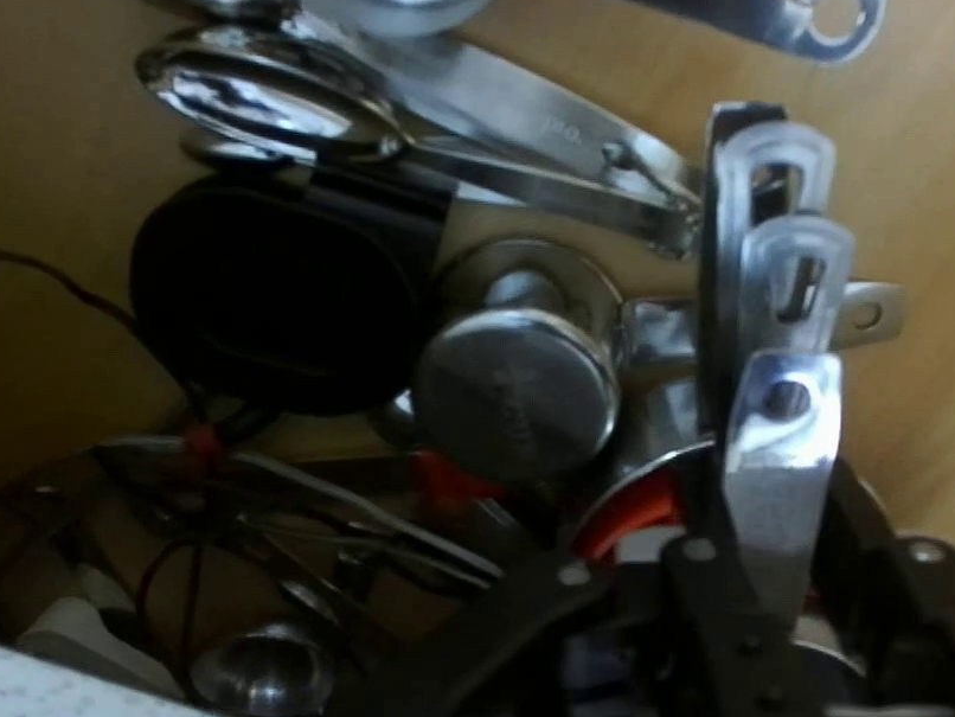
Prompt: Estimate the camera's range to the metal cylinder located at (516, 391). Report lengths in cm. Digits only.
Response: 18.8

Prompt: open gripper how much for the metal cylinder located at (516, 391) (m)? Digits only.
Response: 0.042

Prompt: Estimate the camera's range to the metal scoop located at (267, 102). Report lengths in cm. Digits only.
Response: 17.2

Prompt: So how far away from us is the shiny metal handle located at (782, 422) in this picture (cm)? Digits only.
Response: 15.7

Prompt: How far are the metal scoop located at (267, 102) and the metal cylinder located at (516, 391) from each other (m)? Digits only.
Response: 0.076

